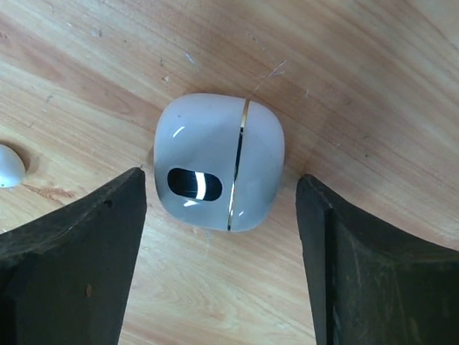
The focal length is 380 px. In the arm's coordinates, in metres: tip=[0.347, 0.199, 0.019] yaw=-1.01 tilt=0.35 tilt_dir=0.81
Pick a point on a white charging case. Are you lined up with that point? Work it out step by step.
White charging case: pixel (219, 143)
Going straight down, the gripper lands at: (219, 178)
Error right in the image ≈ 0.003 m
Error up in the image ≈ 0.029 m
Image right, in the arm's axes = (cos(yaw), sin(yaw)) = (cos(-1.01), sin(-1.01)) = (0.532, -0.847)
Image up, in the arm's axes = (-sin(yaw), cos(yaw)) = (0.847, 0.532)
Move = error right · image right + error up · image up = 0.003 · (0.532, -0.847) + 0.029 · (0.847, 0.532) = (0.026, 0.013) m
Target = tip + move = (0.347, 0.199) + (0.026, 0.013) = (0.373, 0.212) m
Distance to move = √(0.026² + 0.013²) = 0.029 m
Lined up (within 0.02 m)? 0.029 ≥ 0.02, so no
